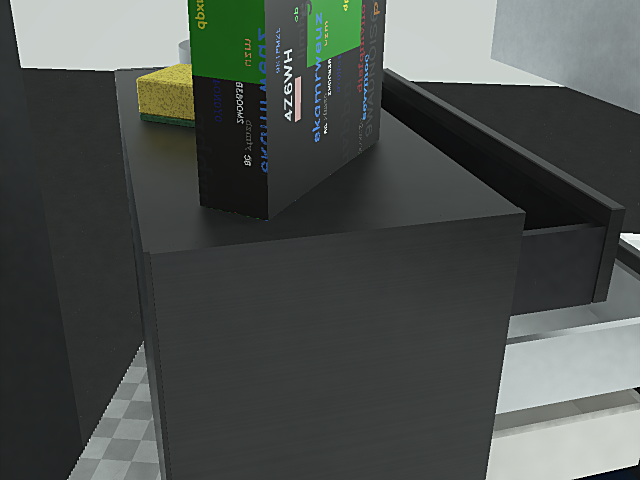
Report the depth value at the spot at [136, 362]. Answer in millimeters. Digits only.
956

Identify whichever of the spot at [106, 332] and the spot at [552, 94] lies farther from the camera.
spot at [552, 94]

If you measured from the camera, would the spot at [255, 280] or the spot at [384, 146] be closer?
spot at [255, 280]

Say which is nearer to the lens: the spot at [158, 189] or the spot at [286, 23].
spot at [286, 23]

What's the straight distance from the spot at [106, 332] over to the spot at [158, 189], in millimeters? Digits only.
1820

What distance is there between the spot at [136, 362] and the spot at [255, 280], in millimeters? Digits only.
569

